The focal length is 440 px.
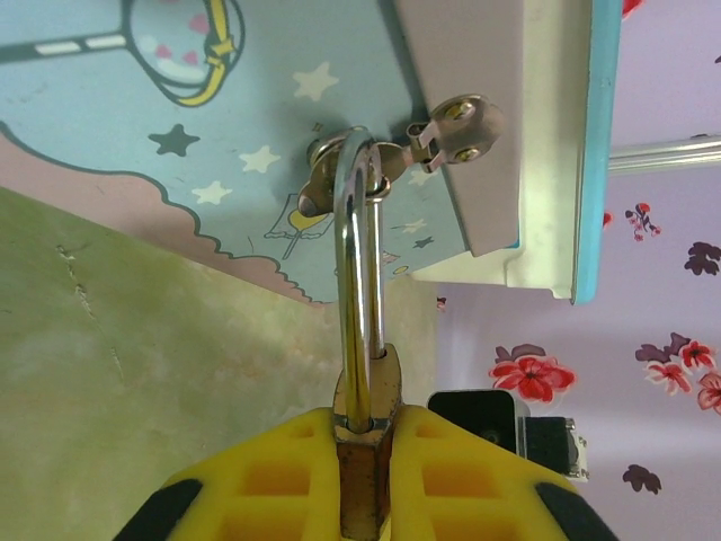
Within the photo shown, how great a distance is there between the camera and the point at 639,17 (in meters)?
0.540

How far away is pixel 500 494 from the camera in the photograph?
0.066m

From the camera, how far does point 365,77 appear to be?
6.7 cm

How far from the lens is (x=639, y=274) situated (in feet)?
2.218

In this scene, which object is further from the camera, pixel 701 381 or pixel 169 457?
pixel 701 381

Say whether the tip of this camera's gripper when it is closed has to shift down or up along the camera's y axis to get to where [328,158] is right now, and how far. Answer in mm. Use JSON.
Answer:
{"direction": "up", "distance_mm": 49}

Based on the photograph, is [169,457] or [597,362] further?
[597,362]

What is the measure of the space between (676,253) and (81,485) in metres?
0.794

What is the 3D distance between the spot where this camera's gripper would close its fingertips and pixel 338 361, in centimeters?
19.4

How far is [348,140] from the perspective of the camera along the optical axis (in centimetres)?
7.2

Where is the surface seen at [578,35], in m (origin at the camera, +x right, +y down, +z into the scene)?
(0.143, -0.154, 0.288)

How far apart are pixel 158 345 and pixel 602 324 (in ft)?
2.226

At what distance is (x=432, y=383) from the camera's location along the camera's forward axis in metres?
0.611

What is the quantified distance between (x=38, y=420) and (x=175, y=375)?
4.5cm

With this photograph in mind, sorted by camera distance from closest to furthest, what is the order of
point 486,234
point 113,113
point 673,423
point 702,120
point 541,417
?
1. point 113,113
2. point 486,234
3. point 541,417
4. point 673,423
5. point 702,120

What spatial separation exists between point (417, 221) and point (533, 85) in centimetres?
26.3

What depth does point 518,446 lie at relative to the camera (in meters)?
0.184

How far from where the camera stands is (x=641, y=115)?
675mm

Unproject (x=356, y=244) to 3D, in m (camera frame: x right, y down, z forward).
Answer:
(-0.001, -0.004, 0.069)

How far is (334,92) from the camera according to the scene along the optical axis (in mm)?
69

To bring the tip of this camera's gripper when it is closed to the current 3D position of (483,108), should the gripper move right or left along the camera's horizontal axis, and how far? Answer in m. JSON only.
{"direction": "right", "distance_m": 0.019}

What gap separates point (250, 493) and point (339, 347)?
0.718 feet

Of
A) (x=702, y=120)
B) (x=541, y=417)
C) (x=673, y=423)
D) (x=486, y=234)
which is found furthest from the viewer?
(x=702, y=120)

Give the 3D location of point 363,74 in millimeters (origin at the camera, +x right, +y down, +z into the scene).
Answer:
(0, -29, 66)

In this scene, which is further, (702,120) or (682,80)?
(702,120)

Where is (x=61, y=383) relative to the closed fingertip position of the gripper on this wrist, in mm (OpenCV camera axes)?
(-75, -2, 14)

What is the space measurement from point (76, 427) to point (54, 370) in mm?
16
